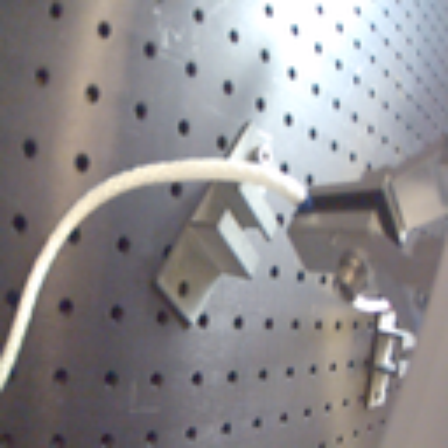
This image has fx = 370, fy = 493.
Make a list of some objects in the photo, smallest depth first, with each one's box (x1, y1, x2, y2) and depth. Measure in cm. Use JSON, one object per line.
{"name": "gray metal bracket", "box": [158, 126, 276, 322], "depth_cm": 17.7}
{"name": "gray metal bracket", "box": [368, 312, 416, 410], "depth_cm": 32.4}

